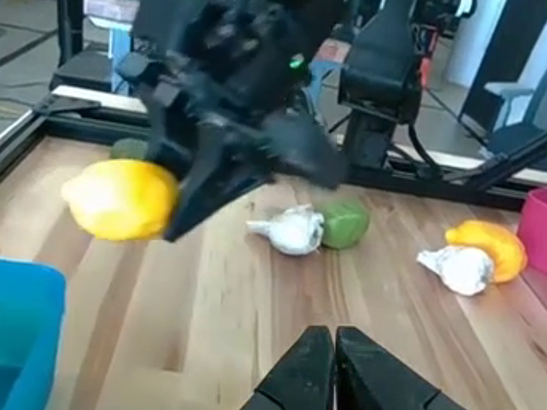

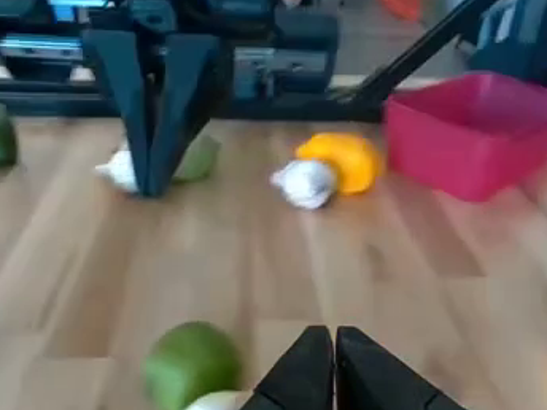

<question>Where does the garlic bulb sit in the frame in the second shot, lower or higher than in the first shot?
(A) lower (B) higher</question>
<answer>(B)</answer>
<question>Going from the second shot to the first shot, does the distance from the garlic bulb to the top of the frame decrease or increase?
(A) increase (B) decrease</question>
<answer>(A)</answer>
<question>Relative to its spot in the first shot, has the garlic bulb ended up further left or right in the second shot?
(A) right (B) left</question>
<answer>(B)</answer>
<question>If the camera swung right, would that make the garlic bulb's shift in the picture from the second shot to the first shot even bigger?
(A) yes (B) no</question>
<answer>(B)</answer>
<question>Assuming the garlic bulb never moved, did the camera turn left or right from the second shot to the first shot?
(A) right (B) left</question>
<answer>(B)</answer>
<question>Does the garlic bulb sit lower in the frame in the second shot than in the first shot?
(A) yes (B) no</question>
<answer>(B)</answer>
